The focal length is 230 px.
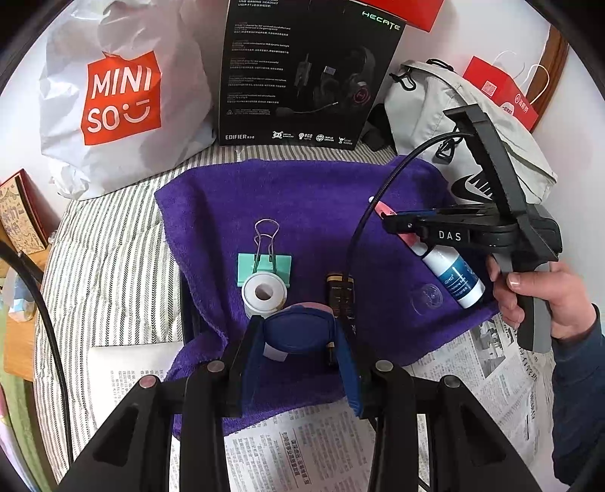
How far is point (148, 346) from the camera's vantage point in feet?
0.465

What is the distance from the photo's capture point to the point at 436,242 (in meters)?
0.152

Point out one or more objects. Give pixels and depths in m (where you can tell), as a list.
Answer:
- mint binder clip (265, 267): 0.173 m
- clear disc (427, 299)
- grey Nike bag (433, 98): 0.222 m
- black headset box (310, 72): 0.209 m
- brown-and-gold tube (340, 295): 0.181 m
- purple towel (303, 197): 0.240 m

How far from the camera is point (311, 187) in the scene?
241mm

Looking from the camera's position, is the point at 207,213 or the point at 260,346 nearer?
the point at 260,346

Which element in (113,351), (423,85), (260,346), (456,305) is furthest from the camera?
(423,85)

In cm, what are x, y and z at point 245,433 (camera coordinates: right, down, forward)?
(-3.8, 11.9, 12.7)

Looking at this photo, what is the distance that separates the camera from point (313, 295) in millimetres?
188

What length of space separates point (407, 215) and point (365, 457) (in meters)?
0.215

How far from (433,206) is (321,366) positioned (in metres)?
0.264

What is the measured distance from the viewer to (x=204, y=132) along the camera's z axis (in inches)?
9.74

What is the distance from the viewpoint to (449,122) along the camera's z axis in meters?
0.229

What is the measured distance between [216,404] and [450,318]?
0.751ft

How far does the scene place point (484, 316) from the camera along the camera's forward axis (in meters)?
0.173

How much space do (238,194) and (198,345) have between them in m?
0.147

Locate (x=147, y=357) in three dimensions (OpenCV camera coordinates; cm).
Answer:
(-11.3, 7.1, 13.6)

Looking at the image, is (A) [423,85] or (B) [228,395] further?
(A) [423,85]

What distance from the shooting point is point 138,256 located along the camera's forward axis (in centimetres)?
17.9
